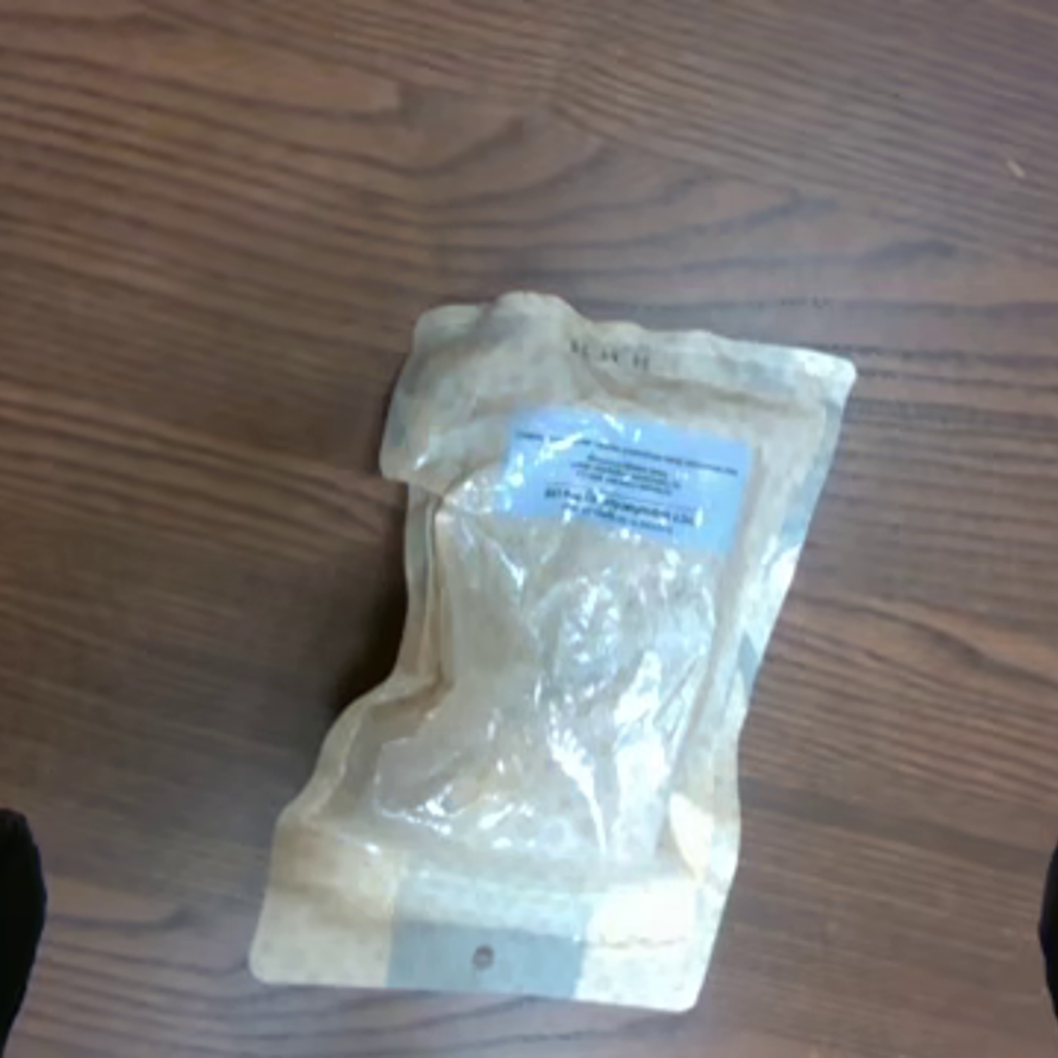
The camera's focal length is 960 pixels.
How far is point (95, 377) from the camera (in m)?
0.312
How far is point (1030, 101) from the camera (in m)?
0.307
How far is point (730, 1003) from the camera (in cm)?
34.3
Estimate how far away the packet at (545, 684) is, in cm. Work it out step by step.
Physical size: about 22.3 cm
Edge pixels: (471, 988), (633, 326)
Size in the image = sqrt((633 - 471)^2 + (988 - 326)^2) = 682 px
Distance from the camera = focal length * physical size / size in the image = 960 * 22.3 / 682 = 31.4 cm
